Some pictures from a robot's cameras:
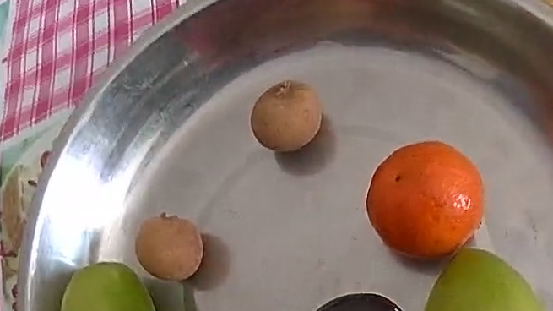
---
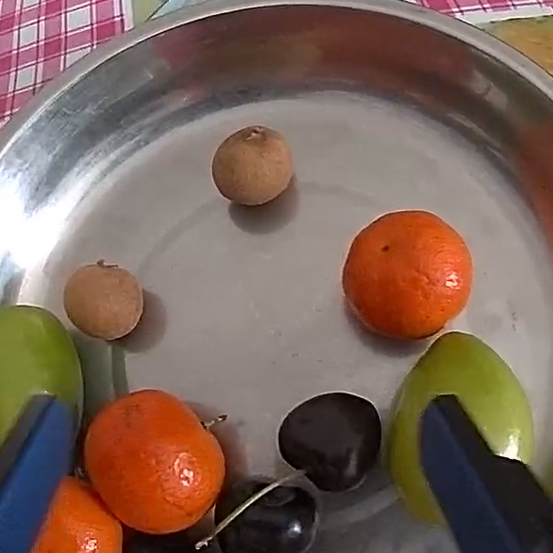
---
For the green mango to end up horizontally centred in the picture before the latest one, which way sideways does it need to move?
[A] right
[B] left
[B] left

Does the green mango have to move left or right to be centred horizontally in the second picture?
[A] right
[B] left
[A] right

